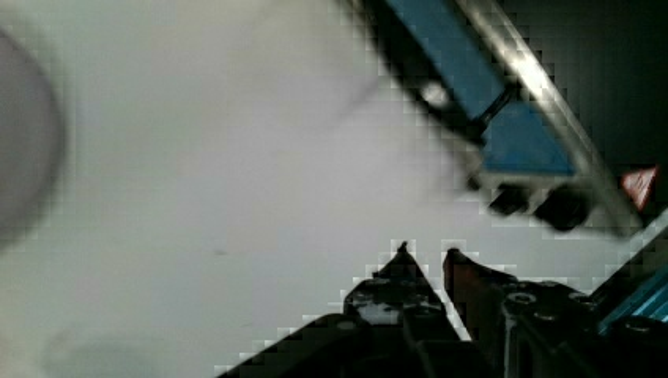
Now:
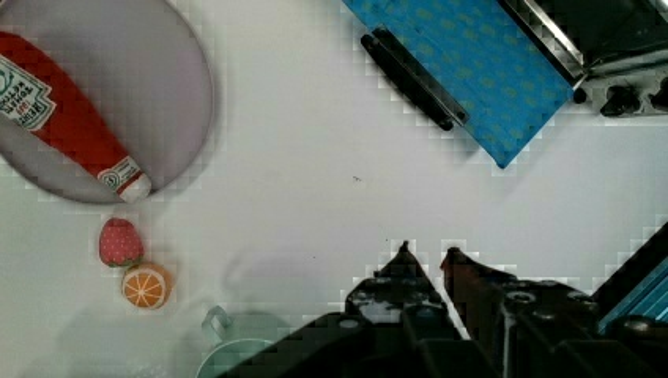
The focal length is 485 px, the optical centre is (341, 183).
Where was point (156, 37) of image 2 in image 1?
out of view
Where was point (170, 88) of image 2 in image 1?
out of view
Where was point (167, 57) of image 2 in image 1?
out of view
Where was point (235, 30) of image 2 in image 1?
out of view
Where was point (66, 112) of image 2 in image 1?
out of view
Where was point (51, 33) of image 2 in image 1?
out of view
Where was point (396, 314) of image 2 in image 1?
on the gripper
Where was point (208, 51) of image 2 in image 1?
out of view
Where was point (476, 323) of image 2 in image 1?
on the gripper
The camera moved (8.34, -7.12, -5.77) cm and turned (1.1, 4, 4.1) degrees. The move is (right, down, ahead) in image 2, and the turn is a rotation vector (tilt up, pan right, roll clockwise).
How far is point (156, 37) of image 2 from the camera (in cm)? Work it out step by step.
Same point in image 1: out of view, so can't triangulate
Depth by eye ≈ 35.5 cm
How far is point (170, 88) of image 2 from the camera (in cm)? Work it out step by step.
Same point in image 1: out of view, so can't triangulate
Depth by eye ≈ 36.0 cm
